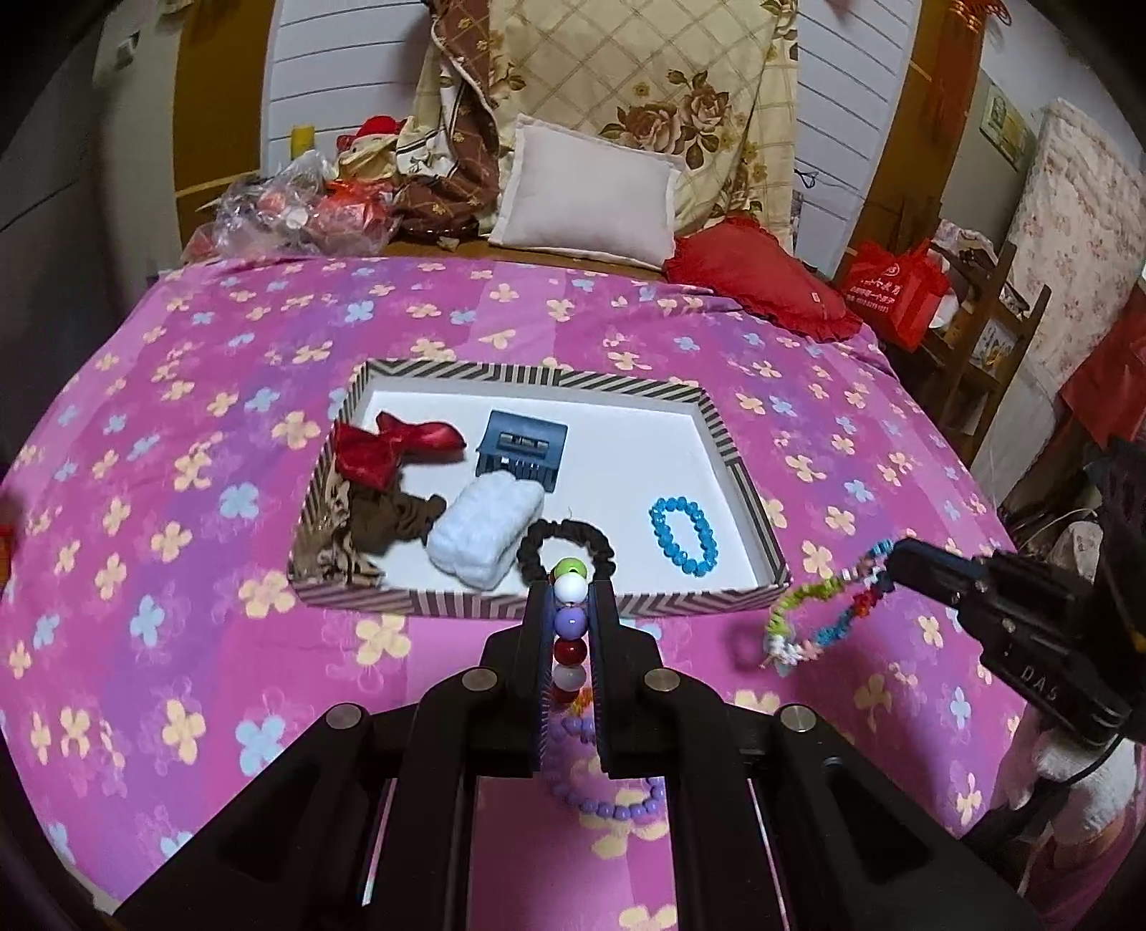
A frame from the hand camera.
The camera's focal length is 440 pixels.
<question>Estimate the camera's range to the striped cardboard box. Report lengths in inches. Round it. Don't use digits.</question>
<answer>nine inches</answer>
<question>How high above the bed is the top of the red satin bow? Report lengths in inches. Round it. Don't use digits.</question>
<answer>two inches</answer>
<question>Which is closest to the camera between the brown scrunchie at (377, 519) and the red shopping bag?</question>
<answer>the brown scrunchie</answer>
